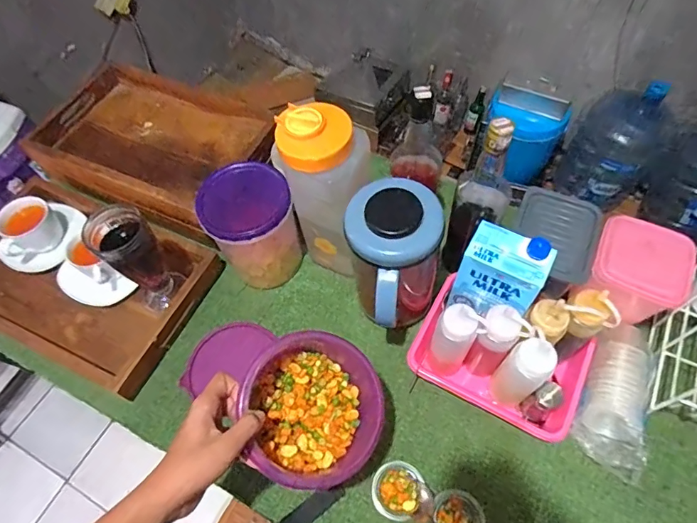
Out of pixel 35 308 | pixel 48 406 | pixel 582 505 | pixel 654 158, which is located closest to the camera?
pixel 582 505

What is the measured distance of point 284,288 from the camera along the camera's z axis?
2.450 ft

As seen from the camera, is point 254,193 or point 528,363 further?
point 254,193

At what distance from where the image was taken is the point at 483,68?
1.72 metres

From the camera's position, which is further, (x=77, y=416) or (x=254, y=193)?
(x=77, y=416)

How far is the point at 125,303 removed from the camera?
721 millimetres

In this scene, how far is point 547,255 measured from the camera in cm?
51.0

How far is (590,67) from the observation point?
4.803 ft

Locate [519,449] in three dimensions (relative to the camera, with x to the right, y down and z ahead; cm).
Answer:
(22.6, 24.9, 59.5)

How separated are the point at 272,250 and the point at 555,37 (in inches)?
54.05

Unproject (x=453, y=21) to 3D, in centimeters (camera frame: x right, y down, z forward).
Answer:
(39.2, -89.7, 168.0)

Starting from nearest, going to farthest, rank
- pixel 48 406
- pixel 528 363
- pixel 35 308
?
pixel 528 363 → pixel 35 308 → pixel 48 406

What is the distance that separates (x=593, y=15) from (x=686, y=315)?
3.900 feet

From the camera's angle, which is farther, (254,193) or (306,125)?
(254,193)

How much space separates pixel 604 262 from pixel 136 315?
2.255 ft

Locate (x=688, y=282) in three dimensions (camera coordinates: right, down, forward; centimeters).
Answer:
(42.4, 2.6, 56.1)

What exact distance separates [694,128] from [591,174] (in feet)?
0.99

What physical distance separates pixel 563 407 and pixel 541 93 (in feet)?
4.00

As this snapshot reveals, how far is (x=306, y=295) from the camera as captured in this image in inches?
29.05

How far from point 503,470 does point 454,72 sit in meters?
1.58

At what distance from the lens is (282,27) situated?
208.5 centimetres

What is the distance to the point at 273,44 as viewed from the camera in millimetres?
2247

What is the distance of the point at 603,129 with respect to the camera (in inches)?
58.28
